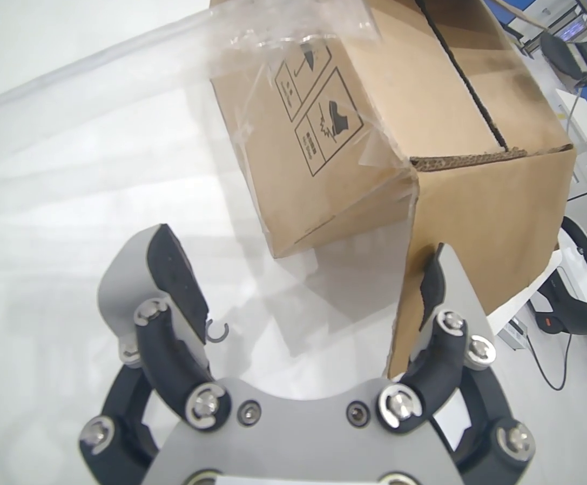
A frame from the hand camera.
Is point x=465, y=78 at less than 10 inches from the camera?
yes
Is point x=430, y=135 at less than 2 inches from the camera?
no
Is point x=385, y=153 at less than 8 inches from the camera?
yes
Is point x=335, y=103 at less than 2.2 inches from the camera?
no
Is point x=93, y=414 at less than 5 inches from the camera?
no
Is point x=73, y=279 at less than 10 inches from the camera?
yes
